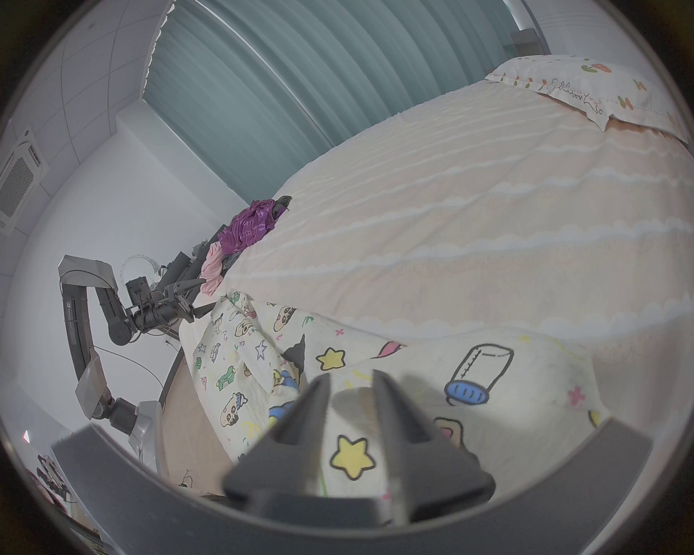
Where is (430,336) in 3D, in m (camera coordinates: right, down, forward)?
(0.061, 0.042, 0.127)

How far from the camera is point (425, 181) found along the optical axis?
24.4 cm

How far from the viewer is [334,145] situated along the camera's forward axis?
54.82 inches

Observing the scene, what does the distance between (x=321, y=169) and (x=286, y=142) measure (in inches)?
42.46

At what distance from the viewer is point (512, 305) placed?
0.101 m

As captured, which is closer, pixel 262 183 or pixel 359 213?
pixel 359 213

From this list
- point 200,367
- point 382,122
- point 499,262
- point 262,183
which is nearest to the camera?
point 499,262

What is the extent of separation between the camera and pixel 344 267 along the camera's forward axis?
0.774ft

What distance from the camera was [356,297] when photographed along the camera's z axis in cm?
19.5

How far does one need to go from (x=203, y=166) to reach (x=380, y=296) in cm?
298.6

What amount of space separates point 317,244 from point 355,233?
0.272ft

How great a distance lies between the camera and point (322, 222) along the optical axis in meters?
0.366

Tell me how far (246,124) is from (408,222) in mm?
2090

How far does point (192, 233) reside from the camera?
2009 millimetres

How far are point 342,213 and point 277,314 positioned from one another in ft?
0.690

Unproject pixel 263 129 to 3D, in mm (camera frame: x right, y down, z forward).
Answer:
(-784, -1398, 1380)

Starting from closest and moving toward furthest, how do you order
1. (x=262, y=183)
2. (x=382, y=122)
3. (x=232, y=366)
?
(x=232, y=366) → (x=382, y=122) → (x=262, y=183)

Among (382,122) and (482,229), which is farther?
(382,122)

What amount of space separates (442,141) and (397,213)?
0.230m

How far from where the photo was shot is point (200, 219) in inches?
80.01

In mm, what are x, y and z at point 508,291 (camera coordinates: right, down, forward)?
(115, 10, 107)

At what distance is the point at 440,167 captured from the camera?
0.244 metres
